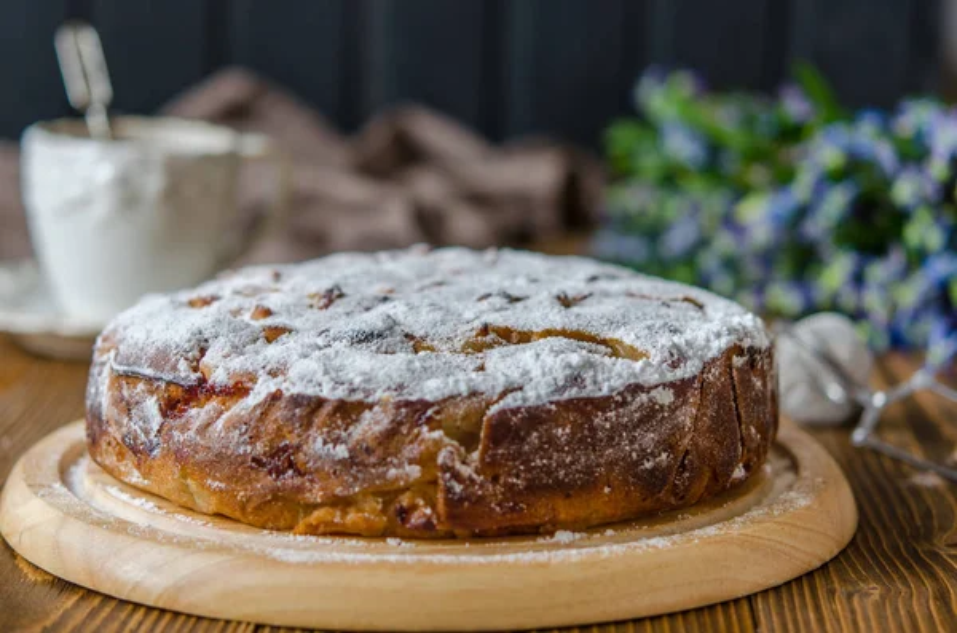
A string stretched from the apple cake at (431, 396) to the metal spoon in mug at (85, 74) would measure 0.41 m.
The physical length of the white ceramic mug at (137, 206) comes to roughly 0.12 m.
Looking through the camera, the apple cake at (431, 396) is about 0.55 m away.
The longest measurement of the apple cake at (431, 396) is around 0.20 m.
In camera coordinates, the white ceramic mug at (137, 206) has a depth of 0.87 m.
